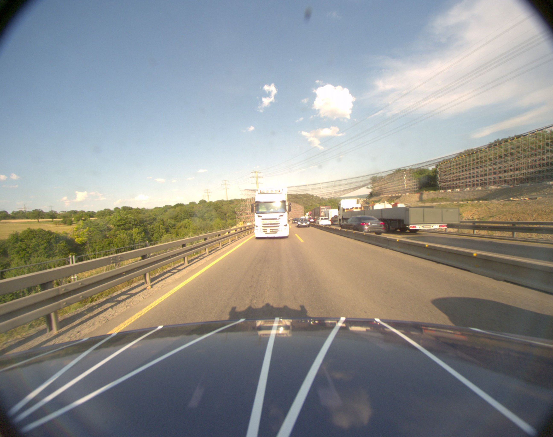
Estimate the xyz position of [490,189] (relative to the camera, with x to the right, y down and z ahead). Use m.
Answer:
(86.90, -12.64, 79.25)

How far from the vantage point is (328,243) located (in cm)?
1138

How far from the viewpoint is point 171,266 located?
17.8ft

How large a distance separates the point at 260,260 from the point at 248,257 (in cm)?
86

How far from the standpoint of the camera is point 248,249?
415 inches

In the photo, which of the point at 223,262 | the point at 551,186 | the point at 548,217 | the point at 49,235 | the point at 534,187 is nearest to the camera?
the point at 223,262

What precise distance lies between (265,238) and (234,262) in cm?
625

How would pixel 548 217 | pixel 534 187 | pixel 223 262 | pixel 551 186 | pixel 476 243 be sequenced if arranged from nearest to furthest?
pixel 223 262 → pixel 476 243 → pixel 548 217 → pixel 551 186 → pixel 534 187

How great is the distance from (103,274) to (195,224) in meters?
81.8

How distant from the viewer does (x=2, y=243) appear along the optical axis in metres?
69.6

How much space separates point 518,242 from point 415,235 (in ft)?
15.4

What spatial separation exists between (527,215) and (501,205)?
1234 cm

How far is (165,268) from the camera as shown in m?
5.13

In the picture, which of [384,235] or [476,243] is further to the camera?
[384,235]

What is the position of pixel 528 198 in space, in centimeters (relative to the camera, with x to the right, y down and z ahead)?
(7377, -659, 5711)

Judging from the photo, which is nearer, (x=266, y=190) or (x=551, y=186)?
(x=266, y=190)

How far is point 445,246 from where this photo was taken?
9.15 meters

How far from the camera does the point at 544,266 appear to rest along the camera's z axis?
215 inches

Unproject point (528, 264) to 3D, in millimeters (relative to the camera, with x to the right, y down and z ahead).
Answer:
(7428, 1308, 5759)

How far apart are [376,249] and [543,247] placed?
22.0ft

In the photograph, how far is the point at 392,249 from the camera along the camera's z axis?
8.00 metres

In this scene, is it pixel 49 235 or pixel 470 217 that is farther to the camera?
pixel 49 235

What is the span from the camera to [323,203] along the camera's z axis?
147ft
